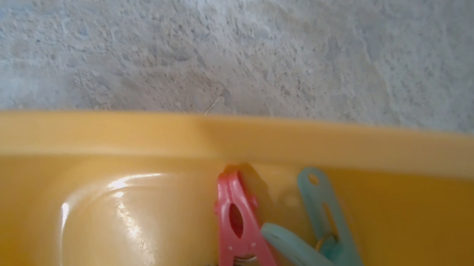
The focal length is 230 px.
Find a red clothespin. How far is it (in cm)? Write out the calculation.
Location: (239, 227)
Opposite edges: (219, 263), (267, 244)
Apparent size = √((267 - 219)² + (263 - 244)²) = 52 px
True size ≈ 2.0 cm
Depth = focal length × true size / apparent size = 230 × 2.0 / 52 = 8.8 cm
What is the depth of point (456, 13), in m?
0.09
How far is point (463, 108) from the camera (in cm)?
9.6
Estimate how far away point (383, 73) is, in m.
0.10
